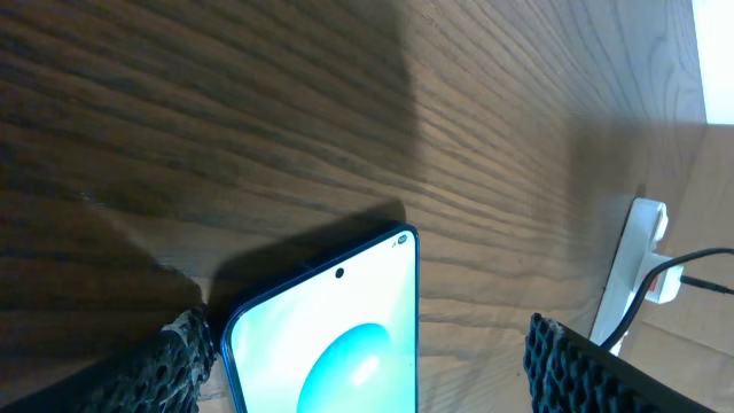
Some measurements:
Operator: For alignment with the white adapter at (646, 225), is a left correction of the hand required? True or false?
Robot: false
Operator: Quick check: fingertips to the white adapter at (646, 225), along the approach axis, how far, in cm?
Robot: 28.7cm
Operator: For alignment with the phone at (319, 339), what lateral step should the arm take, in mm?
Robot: 15mm left
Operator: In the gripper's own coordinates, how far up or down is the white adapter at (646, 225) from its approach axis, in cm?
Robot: 12.6cm down
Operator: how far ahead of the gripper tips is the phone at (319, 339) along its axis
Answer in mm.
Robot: 14mm
